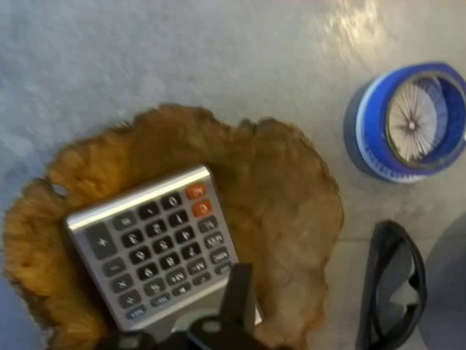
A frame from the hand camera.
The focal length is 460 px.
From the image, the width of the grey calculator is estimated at eleven centimetres.
